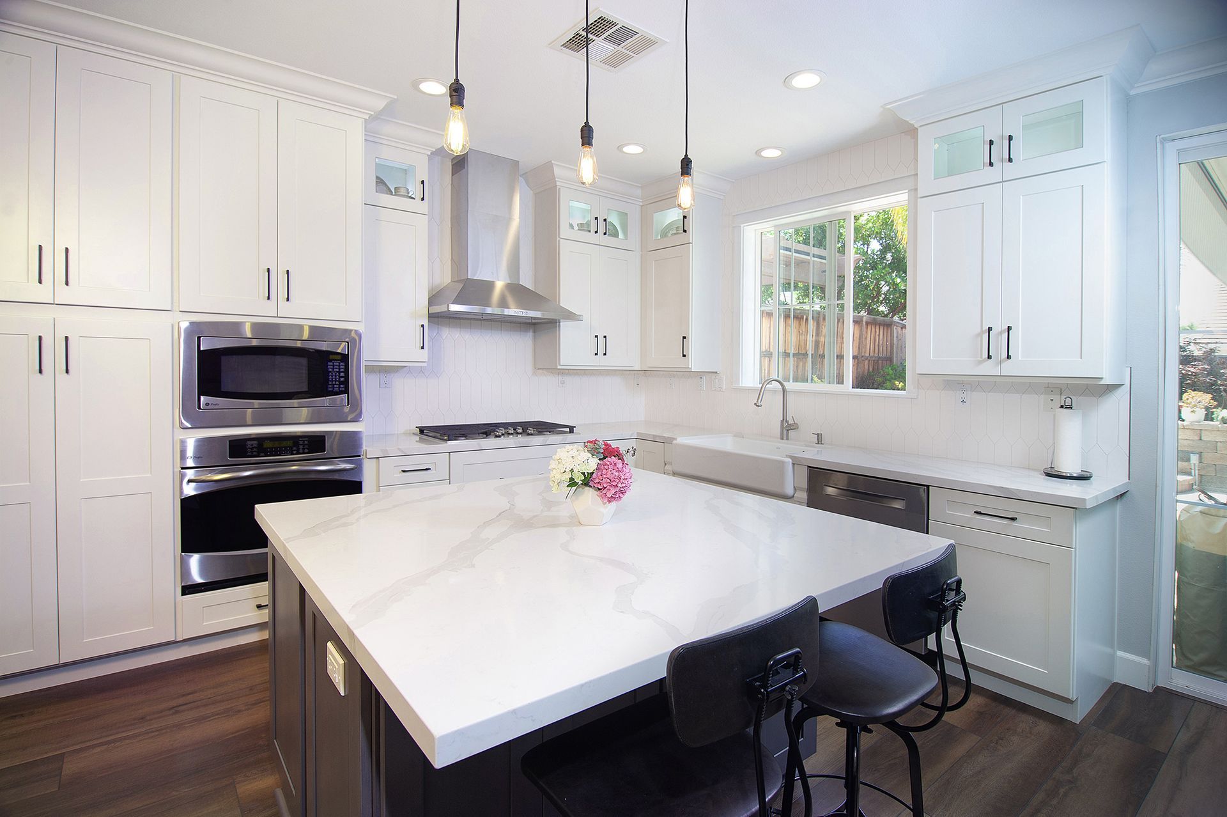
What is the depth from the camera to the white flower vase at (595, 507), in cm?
179.5
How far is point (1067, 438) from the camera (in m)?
2.623
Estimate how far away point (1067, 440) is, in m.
2.633
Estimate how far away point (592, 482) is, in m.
1.761
